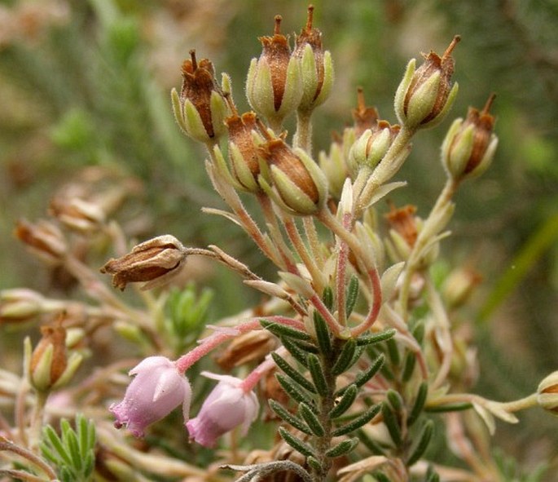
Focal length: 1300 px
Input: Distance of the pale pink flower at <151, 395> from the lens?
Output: Around 0.097 m
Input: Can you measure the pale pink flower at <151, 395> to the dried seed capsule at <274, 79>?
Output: Around 0.027 m
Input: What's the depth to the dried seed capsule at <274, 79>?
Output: Around 0.103 m
